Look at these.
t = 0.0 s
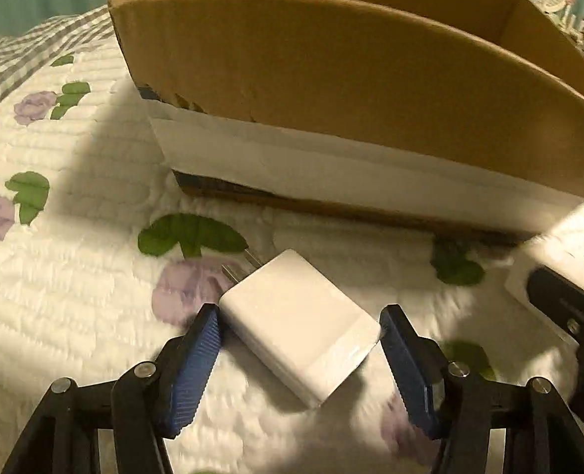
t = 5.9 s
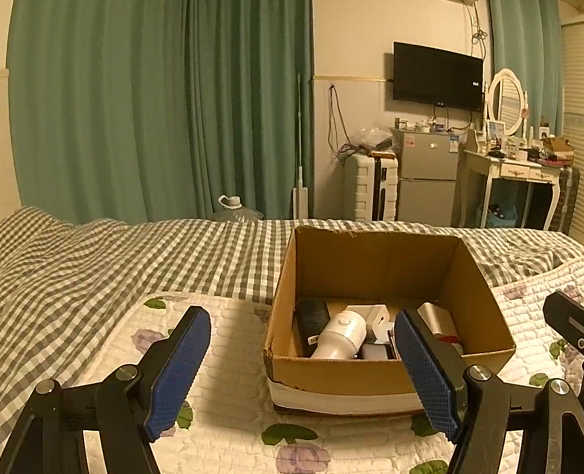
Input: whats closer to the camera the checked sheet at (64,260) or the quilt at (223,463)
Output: the quilt
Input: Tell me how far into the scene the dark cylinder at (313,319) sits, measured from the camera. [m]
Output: ~0.362 metres
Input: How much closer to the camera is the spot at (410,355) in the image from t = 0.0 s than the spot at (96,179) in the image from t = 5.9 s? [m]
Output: 1.044 metres
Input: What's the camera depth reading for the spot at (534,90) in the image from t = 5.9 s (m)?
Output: ~1.690 metres
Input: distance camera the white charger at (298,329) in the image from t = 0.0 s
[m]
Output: ~0.103 metres
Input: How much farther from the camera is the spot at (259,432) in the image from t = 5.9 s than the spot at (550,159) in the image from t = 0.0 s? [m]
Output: 0.167 metres
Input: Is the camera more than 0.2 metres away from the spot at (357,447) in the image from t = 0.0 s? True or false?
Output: false
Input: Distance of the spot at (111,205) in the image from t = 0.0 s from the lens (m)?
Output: ~0.139 metres
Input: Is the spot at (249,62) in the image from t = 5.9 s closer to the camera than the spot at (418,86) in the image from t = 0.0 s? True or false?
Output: false
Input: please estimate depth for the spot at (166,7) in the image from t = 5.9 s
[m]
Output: ~1.457 metres
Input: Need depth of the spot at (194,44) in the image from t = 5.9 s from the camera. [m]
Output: ~1.868 metres
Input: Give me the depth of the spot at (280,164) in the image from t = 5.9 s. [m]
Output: ~2.282 metres
